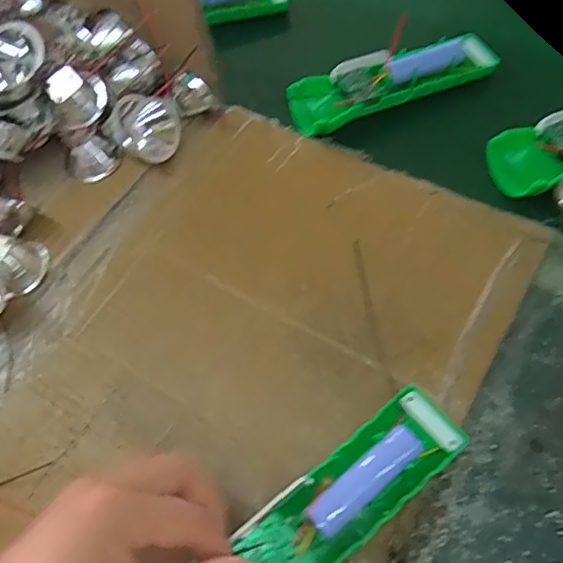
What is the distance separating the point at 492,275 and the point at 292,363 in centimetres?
13.1

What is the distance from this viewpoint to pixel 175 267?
0.379 meters

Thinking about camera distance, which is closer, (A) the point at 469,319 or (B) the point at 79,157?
(A) the point at 469,319

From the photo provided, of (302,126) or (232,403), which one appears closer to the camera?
(232,403)

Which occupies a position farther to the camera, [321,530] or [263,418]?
[263,418]

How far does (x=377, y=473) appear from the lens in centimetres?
28.3

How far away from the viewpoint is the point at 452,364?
12.87 inches

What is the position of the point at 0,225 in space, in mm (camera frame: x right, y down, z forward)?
(-184, -36, 377)

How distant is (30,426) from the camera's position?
338 mm

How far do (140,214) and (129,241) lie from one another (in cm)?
2.2

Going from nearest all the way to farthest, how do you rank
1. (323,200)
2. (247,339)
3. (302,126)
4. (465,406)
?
(465,406) < (247,339) < (323,200) < (302,126)

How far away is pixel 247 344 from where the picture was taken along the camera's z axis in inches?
13.78

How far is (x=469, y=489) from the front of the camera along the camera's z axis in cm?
30.3

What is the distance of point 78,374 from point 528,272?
279 mm

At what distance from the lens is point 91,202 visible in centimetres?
40.6

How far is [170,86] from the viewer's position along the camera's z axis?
0.410 m

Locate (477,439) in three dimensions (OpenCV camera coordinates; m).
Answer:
(0.106, 0.085, 0.311)

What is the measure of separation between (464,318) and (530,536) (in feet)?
0.389

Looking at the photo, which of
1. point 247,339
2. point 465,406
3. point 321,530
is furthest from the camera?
point 247,339

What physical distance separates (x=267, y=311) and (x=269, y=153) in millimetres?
124

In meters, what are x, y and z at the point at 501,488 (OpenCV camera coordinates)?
(0.115, 0.108, 0.301)

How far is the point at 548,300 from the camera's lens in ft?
1.119
